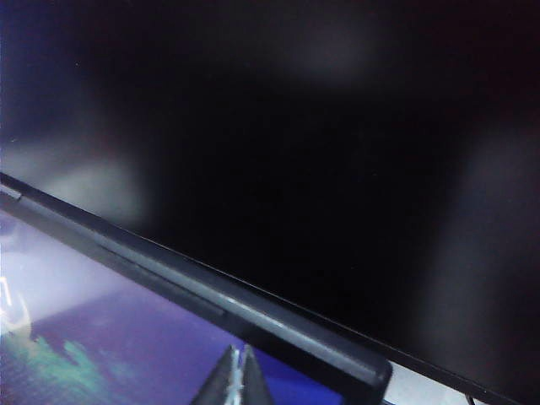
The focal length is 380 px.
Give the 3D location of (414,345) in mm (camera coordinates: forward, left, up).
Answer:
(208, -75, -78)

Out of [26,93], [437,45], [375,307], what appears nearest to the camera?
[437,45]

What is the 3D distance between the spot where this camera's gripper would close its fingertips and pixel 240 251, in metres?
0.145

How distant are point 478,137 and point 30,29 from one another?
0.246m

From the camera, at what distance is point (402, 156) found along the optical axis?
15.3 centimetres

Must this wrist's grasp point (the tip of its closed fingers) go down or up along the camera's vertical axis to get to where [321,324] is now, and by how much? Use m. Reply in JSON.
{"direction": "down", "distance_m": 0.038}

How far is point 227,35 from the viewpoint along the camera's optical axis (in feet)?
0.533

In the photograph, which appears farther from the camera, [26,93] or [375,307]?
[26,93]

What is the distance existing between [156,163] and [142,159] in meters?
0.012

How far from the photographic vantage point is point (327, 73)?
14.9cm

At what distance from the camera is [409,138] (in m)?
0.148

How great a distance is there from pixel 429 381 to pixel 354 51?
13.27 inches

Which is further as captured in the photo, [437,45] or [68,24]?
[68,24]

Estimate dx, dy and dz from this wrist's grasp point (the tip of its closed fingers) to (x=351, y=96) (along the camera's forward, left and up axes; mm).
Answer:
(54, -39, 78)

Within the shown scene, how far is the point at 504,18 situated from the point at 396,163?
0.060 meters

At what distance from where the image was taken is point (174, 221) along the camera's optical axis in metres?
0.259

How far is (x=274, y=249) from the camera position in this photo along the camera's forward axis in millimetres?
223

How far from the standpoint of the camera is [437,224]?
161 millimetres

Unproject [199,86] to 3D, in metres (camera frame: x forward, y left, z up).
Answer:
(0.185, 0.036, 0.055)

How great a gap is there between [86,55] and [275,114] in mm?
120

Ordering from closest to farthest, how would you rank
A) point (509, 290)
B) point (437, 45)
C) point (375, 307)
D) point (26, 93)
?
point (437, 45) < point (509, 290) < point (375, 307) < point (26, 93)

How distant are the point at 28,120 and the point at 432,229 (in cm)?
28.4

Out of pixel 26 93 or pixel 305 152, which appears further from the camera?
pixel 26 93

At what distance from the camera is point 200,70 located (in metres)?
0.179

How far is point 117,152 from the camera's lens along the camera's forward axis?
0.250 meters

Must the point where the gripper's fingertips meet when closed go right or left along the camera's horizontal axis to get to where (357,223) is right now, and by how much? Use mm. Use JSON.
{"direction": "right", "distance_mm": 48}

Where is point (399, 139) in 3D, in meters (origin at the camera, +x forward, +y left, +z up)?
(0.150, -0.049, 0.024)
